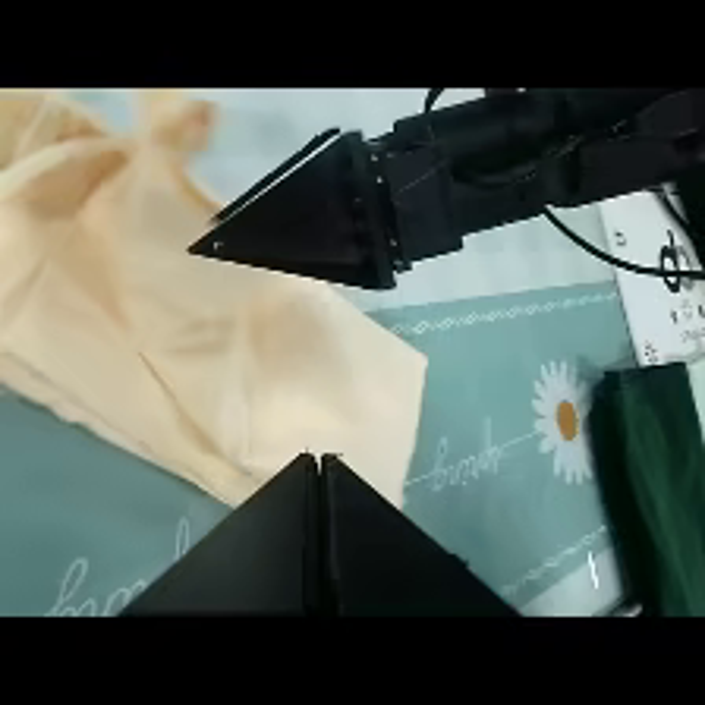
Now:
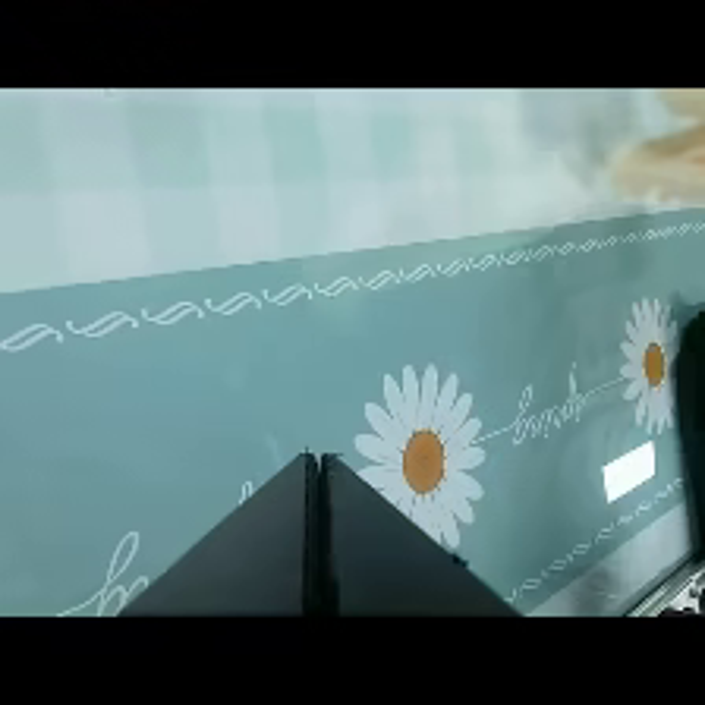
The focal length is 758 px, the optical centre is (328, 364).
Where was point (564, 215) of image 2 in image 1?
[466, 291]
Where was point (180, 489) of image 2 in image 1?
[121, 525]
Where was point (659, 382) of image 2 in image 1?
[573, 436]
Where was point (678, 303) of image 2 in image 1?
[585, 366]
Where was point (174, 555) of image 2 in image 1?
[117, 583]
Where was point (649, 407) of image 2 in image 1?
[566, 459]
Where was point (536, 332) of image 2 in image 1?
[448, 391]
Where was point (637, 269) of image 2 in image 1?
[541, 336]
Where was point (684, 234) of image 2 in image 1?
[585, 305]
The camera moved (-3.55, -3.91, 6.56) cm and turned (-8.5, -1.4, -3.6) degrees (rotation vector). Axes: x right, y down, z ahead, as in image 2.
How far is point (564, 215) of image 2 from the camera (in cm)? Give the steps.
Match in image 1: (466, 291)
Lens distortion: small
Corrected for the turn = (466, 291) rotated by (8.5, 1.4, 3.6) degrees = (497, 184)
Parallax in x = 497 - 564 = -67 px
Pixels from centre = 497 - 328 = 169 px
Depth = (focal length * move right - pixels from centre * move ahead) / parallax = (758 * (-3.55) - 169 * 6.56) / (-67) = (-2690.9 - 1108.64) / (-67) = -3799.54 / (-67) = 56.7 cm
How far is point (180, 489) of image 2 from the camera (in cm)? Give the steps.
Match in image 1: (121, 525)
Lens distortion: small
Corrected for the turn = (121, 525) rotated by (8.5, 1.4, 3.6) degrees = (139, 397)
Parallax in y = 397 - 489 = -92 px
Pixels from centre = 397 - 364 = 33 px
Depth = (focal length * move down - pixels from centre * move ahead) / parallax = (758 * (-3.91) - 33 * 6.56) / (-92) = (-2963.78 - 216.48) / (-92) = -3180.26 / (-92) = 34.6 cm
